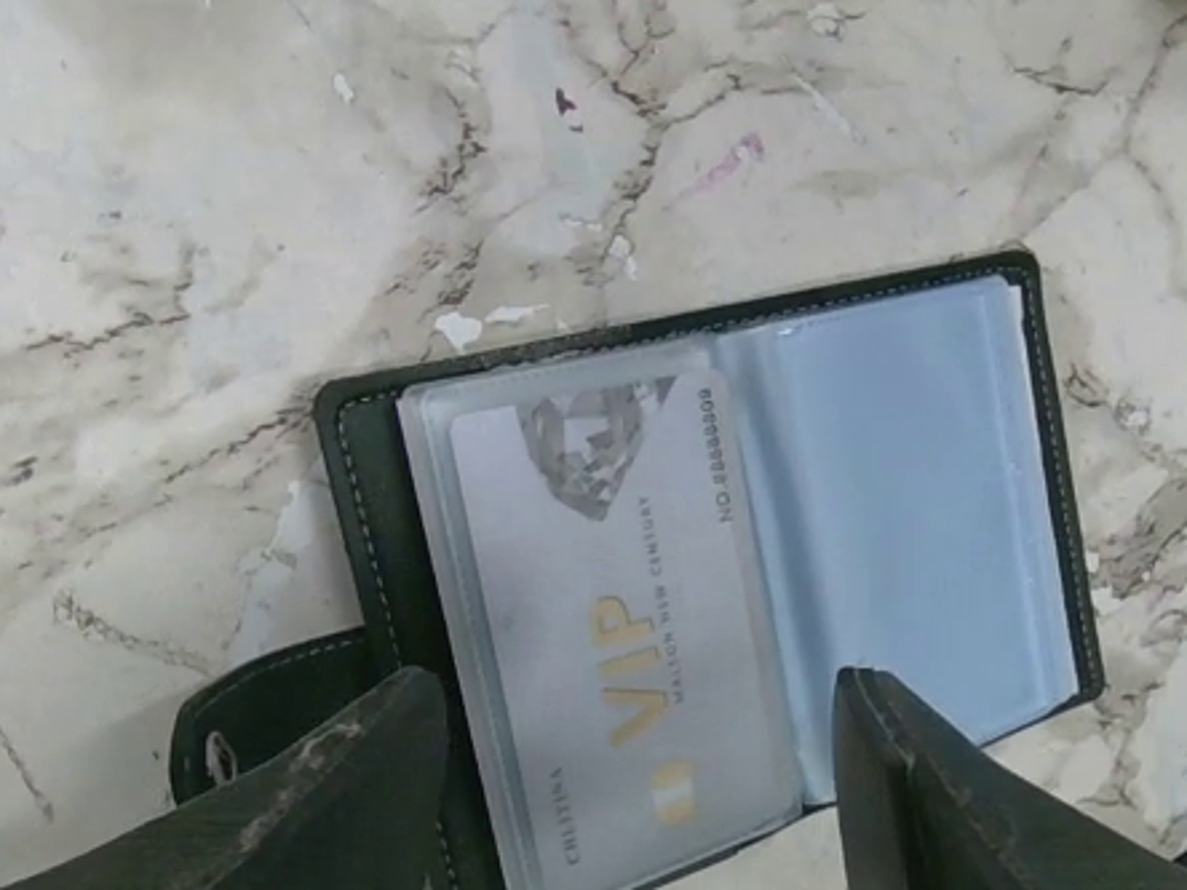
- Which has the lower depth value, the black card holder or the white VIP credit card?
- Of the black card holder and the white VIP credit card, the shallower in depth is the black card holder.
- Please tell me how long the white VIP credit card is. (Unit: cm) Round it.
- Measured along its longest side, the white VIP credit card is about 9 centimetres.
